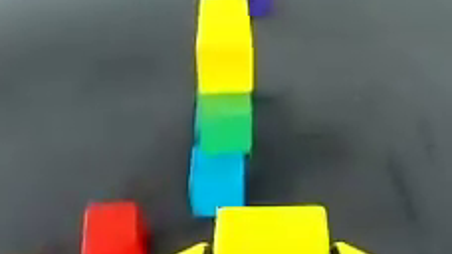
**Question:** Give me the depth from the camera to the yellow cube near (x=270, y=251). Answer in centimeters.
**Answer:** 10.4 cm

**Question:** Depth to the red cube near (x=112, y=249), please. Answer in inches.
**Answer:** 7.3 in

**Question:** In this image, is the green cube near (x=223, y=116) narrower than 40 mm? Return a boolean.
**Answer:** True

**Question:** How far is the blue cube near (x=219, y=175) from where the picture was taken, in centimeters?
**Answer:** 22.7 cm

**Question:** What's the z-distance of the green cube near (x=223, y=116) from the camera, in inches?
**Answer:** 8.7 in

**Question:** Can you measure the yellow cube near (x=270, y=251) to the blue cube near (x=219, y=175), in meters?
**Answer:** 0.127 m

